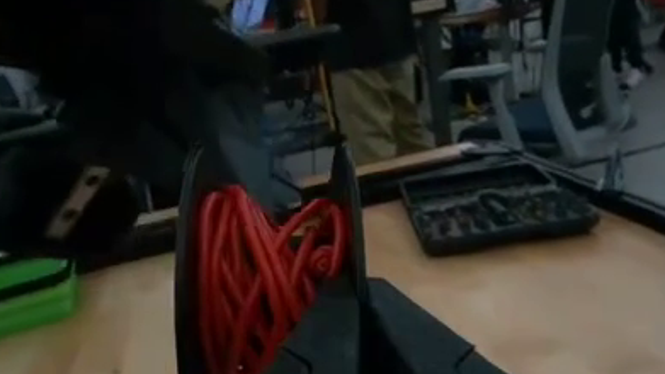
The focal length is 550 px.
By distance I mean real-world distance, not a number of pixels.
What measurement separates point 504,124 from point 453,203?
1.52m

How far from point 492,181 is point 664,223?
0.20 meters

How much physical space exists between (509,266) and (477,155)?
0.29m

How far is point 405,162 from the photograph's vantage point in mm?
794

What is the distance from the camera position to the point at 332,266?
11.6 centimetres

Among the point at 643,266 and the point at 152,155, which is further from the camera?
the point at 643,266

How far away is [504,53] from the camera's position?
3.78m

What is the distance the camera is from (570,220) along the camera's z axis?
20.64 inches

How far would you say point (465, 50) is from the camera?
12.915 feet

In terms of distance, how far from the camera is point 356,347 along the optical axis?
7.5 centimetres

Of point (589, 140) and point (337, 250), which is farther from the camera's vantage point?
point (589, 140)

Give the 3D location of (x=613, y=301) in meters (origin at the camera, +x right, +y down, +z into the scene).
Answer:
(0.208, 0.085, 0.416)

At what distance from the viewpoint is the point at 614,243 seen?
503mm

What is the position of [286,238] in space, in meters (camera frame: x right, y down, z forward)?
(-0.010, 0.012, 0.123)

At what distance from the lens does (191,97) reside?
195 mm

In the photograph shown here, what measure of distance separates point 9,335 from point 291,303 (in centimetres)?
51.3

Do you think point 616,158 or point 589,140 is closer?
point 616,158

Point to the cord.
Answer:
(259, 283)
